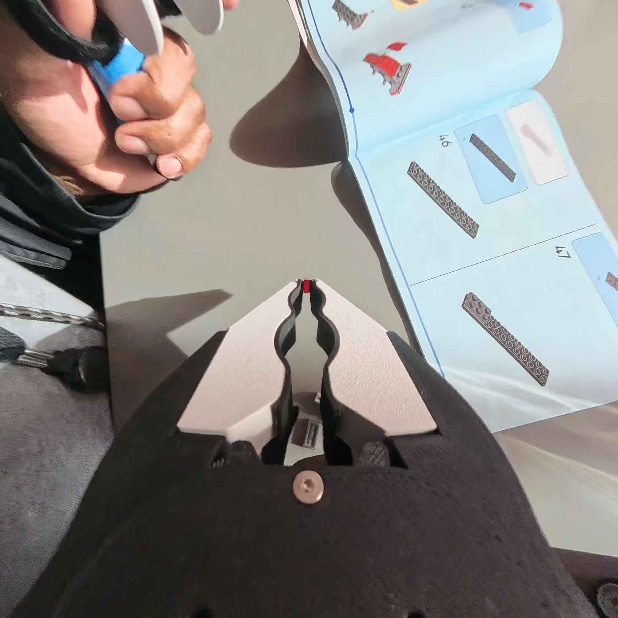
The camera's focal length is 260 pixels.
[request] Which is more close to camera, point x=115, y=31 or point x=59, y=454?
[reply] point x=115, y=31
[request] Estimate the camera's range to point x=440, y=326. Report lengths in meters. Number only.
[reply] 0.161
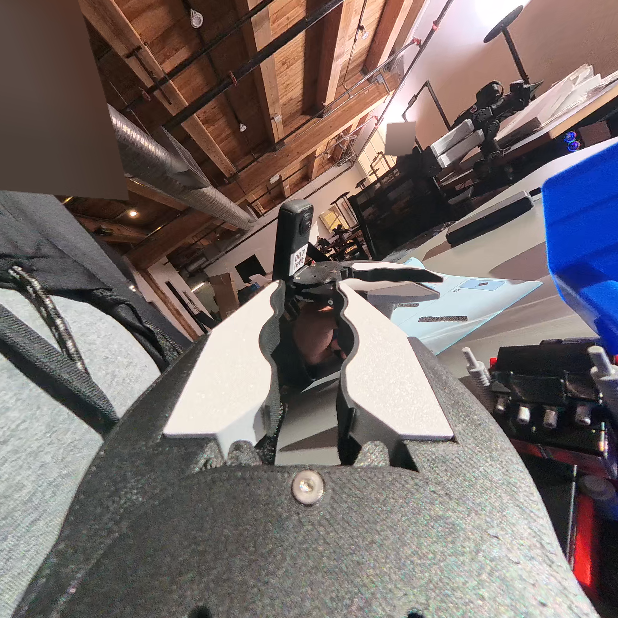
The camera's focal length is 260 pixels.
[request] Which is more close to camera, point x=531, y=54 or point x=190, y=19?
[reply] point x=190, y=19
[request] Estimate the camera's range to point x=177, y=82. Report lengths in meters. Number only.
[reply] 3.104
